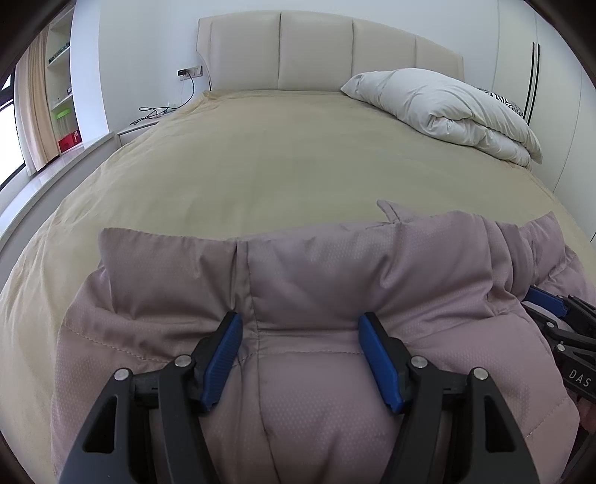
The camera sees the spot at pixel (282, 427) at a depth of 76 mm.
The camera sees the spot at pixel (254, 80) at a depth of 1097 mm.
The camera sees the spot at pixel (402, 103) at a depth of 646 mm.
